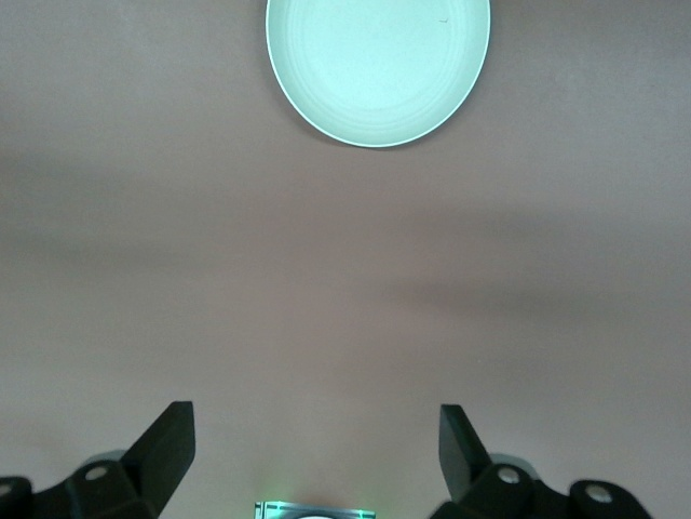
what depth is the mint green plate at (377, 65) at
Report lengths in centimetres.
44.6 cm

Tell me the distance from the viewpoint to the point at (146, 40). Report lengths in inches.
17.4 in

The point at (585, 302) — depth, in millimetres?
540 mm

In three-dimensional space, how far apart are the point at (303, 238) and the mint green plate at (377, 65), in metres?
0.212 m

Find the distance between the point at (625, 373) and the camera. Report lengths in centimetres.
57.6 cm

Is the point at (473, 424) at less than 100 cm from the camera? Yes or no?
yes

